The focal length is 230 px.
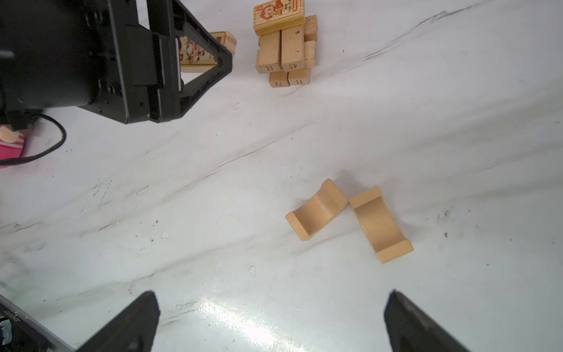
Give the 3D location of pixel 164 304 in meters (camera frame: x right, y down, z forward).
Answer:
(-0.152, 0.155, 0.299)

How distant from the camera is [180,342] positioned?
0.283 meters

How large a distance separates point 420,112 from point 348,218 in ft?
0.429

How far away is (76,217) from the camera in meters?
0.376

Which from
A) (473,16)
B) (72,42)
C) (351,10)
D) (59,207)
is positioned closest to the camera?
(72,42)

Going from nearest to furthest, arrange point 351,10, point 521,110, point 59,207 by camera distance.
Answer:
point 521,110
point 351,10
point 59,207

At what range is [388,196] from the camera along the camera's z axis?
250 millimetres

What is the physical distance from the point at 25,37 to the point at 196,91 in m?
0.085

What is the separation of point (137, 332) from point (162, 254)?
0.265 metres

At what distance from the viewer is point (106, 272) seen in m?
0.335

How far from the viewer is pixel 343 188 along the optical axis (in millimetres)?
264

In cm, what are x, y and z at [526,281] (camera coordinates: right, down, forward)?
(20.3, 8.2, 20.8)

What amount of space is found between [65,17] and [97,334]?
13.4cm

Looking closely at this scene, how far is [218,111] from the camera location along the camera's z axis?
1.098 ft

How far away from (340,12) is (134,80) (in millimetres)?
289

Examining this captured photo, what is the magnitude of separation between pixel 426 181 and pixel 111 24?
10.76 inches

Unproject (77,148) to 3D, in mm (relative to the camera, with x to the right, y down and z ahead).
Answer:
(-374, -47, 410)

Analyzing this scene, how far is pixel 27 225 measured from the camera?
1.342 ft

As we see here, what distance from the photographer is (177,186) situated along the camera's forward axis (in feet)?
1.082

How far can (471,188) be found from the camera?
231 mm

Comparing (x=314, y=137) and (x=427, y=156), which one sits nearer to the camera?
(x=427, y=156)

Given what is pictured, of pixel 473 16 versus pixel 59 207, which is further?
pixel 59 207
